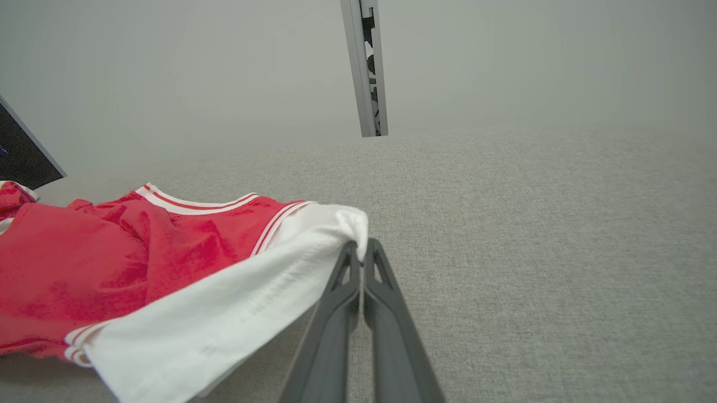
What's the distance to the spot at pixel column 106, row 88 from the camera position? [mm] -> ~652 mm
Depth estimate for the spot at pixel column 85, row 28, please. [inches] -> ~22.5 in
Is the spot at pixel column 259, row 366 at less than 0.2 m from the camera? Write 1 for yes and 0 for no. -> 1
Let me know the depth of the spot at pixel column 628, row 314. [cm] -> ~14.4 cm
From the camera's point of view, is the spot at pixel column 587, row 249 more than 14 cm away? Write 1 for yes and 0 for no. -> 1
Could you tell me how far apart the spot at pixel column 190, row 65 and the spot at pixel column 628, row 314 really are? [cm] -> ~80.6 cm
